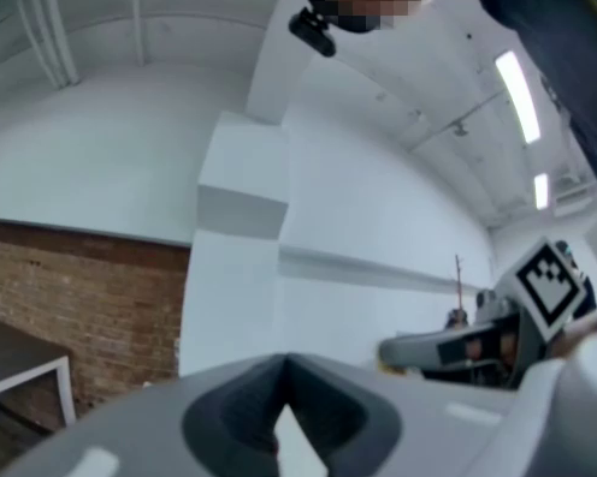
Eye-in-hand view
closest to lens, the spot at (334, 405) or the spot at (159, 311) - the spot at (334, 405)
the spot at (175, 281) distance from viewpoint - 78.4 cm
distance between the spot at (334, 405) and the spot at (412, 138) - 270.8 cm
